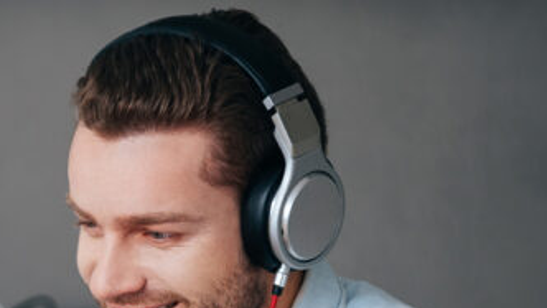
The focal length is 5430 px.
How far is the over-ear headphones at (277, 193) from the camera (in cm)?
412.5
